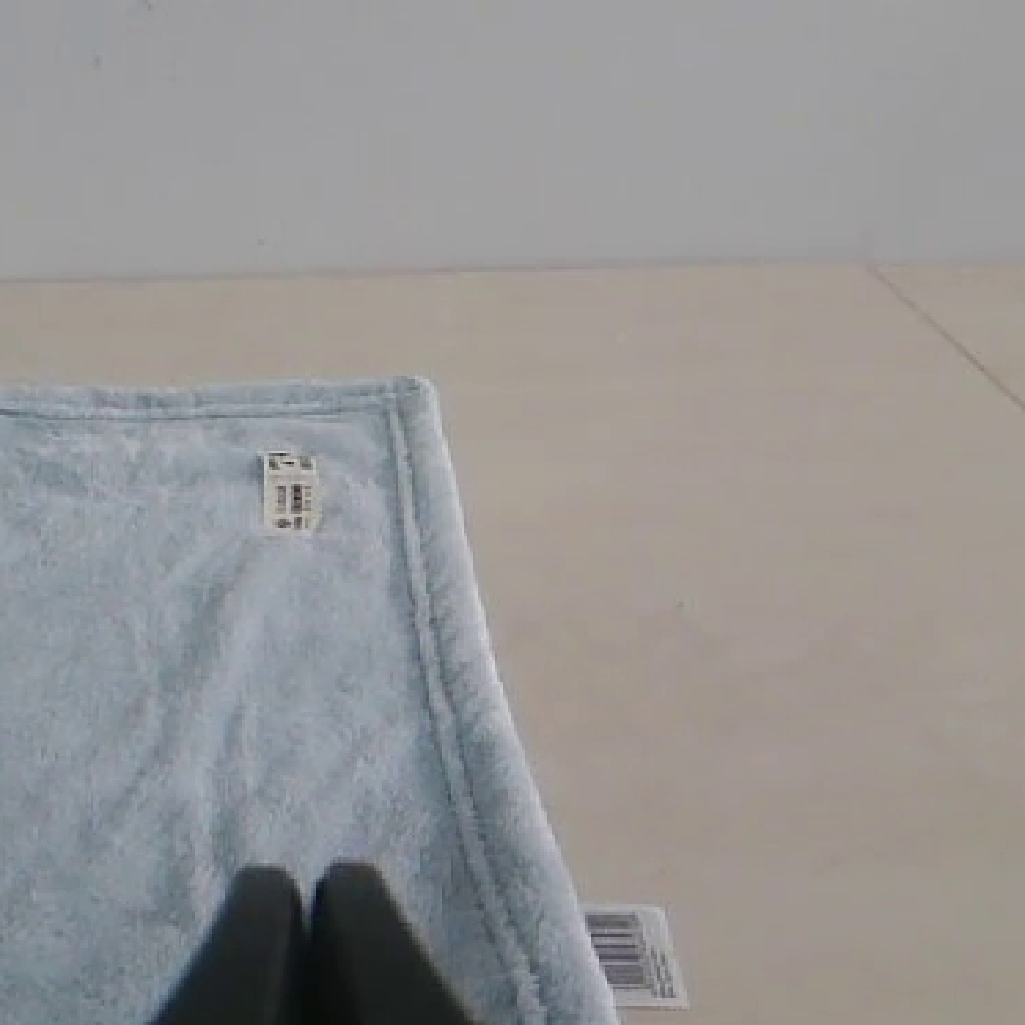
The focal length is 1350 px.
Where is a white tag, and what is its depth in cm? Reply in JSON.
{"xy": [633, 941], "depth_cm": 33.2}
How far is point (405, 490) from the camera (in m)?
0.494
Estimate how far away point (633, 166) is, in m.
0.644
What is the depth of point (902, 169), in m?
0.654
